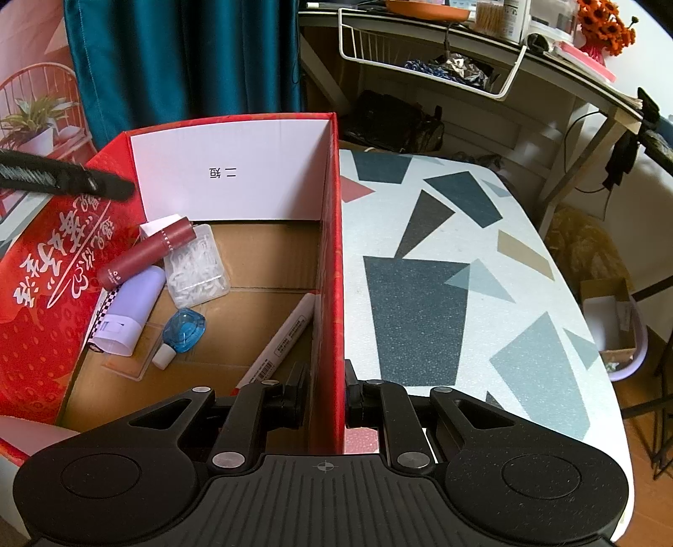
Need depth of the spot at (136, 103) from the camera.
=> Approximately 0.421 m.
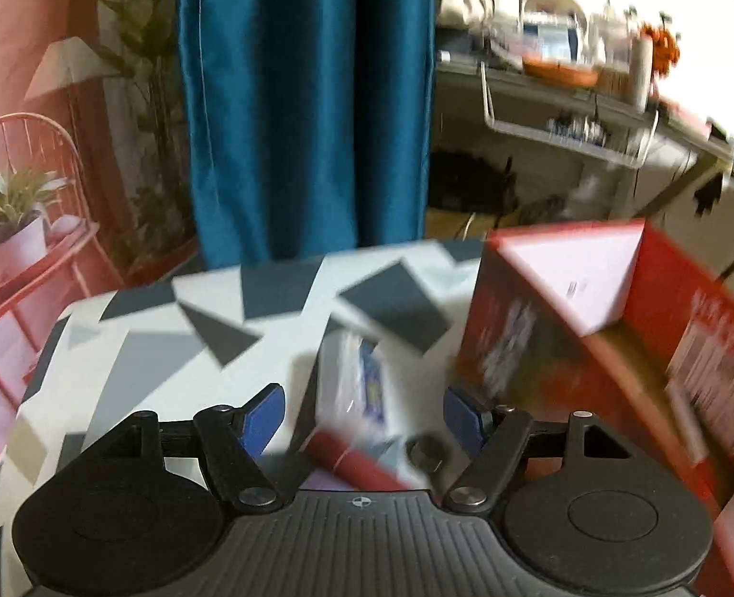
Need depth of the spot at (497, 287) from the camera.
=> Approximately 0.236 m.
